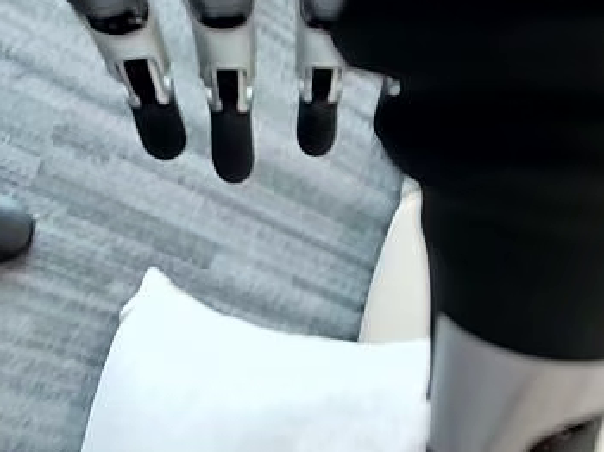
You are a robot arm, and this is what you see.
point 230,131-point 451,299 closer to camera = point 451,299
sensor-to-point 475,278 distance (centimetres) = 6
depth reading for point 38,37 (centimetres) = 57
